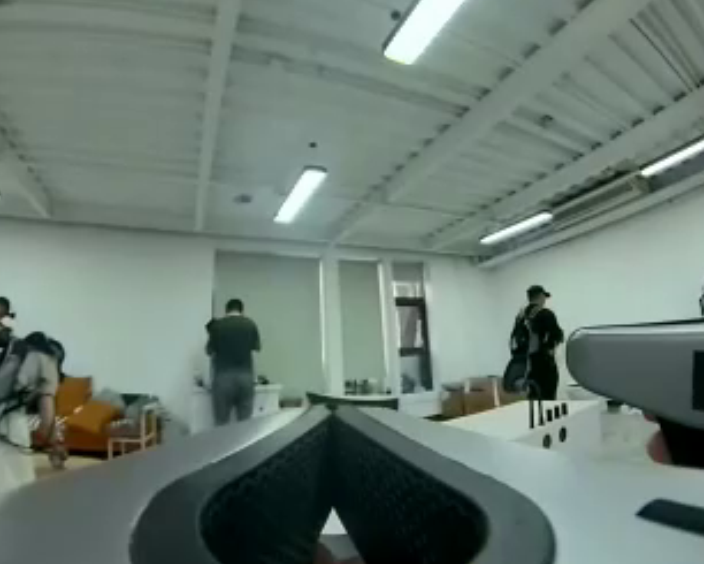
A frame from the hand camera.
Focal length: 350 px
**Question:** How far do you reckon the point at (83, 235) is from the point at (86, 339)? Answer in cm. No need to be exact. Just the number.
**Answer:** 129

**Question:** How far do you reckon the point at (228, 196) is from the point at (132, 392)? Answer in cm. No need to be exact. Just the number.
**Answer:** 263

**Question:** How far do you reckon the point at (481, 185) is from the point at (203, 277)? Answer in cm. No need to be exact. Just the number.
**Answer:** 361

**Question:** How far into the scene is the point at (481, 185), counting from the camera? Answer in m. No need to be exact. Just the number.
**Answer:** 3.75

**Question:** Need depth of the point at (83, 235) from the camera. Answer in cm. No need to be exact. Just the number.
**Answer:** 363

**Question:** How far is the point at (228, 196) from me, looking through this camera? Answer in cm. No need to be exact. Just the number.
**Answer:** 369

